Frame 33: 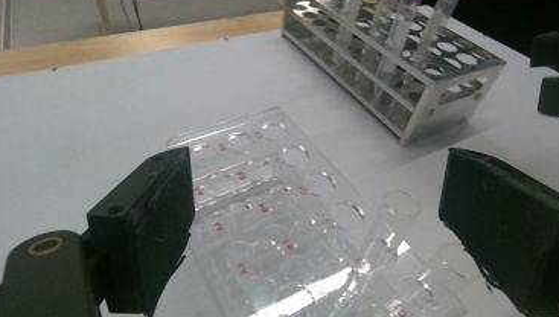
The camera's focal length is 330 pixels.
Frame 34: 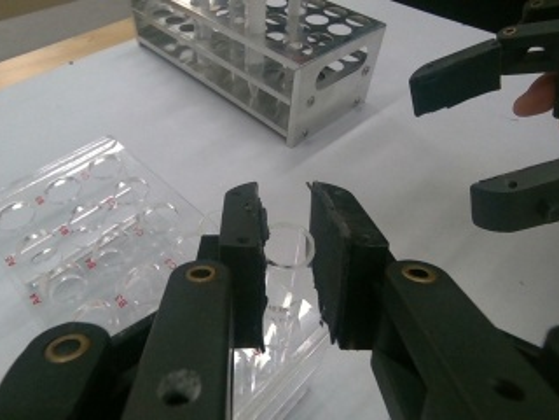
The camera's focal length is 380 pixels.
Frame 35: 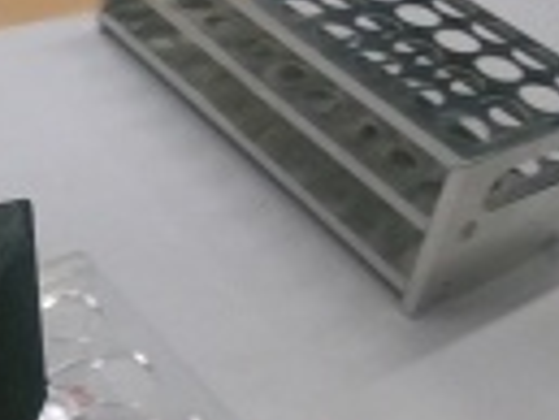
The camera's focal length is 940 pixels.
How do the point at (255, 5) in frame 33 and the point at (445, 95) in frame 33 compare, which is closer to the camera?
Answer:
It's the point at (445, 95) in frame 33.
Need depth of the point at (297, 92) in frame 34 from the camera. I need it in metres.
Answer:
Approximately 0.277 meters.
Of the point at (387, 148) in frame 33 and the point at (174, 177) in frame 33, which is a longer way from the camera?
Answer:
Looks like the point at (387, 148) in frame 33.
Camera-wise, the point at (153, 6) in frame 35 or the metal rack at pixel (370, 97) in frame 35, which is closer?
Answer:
It looks like the metal rack at pixel (370, 97) in frame 35 is nearer.
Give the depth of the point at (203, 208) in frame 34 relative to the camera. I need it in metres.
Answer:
Roughly 0.265 meters from the viewpoint.
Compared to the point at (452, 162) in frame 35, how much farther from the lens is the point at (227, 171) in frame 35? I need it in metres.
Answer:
It's 0.095 meters farther away.
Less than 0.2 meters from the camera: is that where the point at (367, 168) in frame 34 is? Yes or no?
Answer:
No.
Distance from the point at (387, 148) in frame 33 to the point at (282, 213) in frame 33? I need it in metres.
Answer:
0.182 meters or so.
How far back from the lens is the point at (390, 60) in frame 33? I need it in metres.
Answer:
Roughly 0.309 meters.
